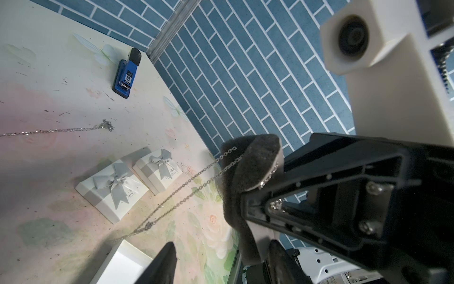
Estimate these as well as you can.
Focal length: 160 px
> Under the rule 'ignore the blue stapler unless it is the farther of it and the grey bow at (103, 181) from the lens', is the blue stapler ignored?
no
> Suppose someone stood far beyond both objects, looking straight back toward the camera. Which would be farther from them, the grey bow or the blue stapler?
the grey bow
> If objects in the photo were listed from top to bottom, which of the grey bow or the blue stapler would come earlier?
the blue stapler
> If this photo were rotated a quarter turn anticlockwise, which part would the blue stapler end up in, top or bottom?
bottom
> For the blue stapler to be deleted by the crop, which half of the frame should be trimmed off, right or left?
left
